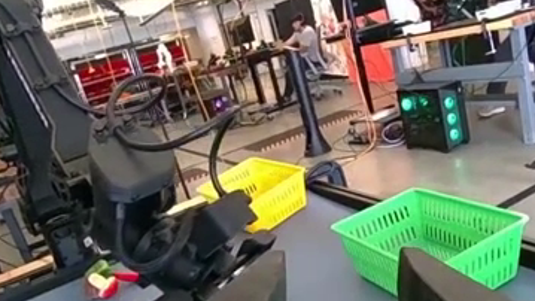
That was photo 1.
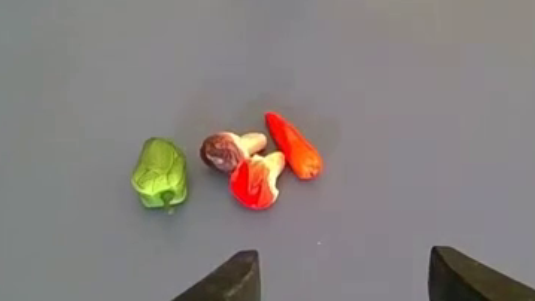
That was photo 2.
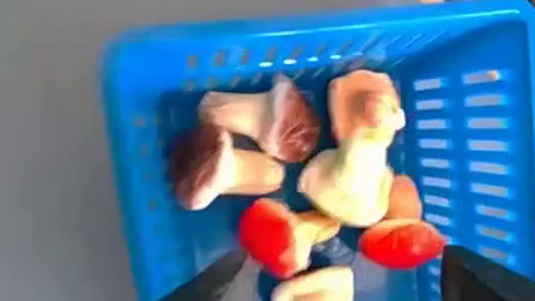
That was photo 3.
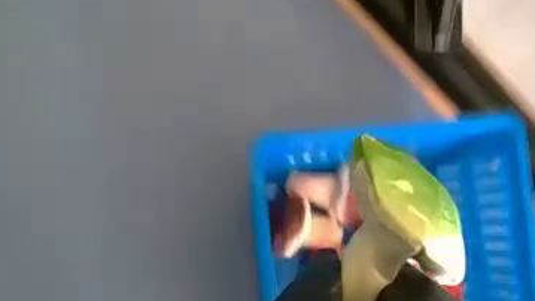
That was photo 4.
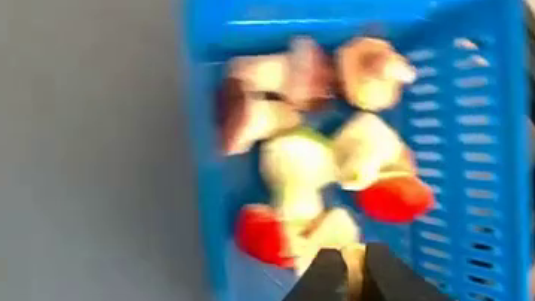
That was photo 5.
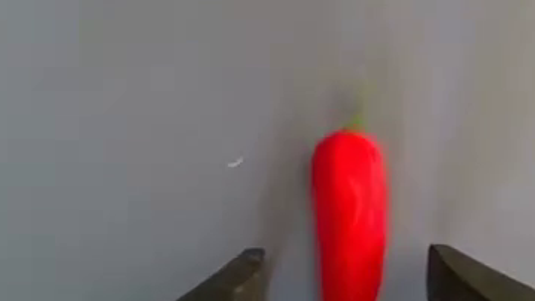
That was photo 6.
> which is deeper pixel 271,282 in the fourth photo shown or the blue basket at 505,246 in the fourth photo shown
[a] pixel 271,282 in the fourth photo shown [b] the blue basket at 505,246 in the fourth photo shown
b
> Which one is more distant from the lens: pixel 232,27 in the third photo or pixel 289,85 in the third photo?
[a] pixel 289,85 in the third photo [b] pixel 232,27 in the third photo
a
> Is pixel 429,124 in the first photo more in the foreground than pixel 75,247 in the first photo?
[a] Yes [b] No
b
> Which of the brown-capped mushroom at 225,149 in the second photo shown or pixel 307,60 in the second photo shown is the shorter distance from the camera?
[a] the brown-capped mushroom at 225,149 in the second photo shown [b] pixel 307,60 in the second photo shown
a
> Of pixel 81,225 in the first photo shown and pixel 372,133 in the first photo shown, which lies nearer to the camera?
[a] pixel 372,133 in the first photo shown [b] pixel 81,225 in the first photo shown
b
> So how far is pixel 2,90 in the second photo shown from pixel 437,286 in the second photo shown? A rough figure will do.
1 ft
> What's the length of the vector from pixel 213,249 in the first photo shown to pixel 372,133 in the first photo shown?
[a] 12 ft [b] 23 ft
a
